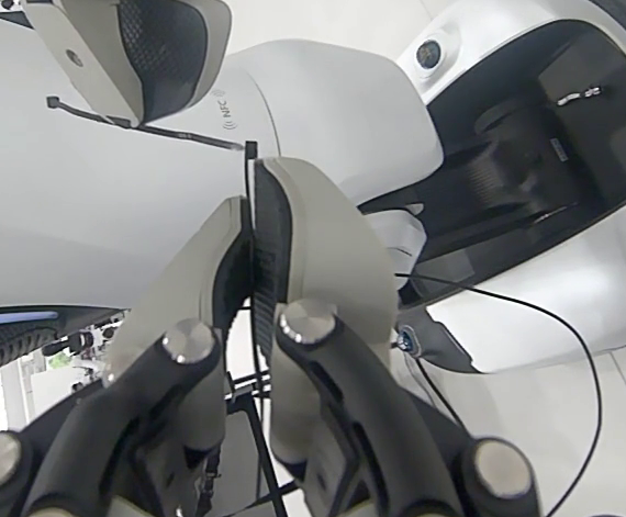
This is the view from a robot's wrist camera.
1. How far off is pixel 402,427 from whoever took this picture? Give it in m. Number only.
0.075
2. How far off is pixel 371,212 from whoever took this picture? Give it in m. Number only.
0.495
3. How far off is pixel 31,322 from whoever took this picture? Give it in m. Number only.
0.327
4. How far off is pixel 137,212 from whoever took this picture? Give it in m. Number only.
0.343
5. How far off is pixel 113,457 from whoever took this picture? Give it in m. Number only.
0.069
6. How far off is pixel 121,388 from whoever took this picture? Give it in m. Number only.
0.078
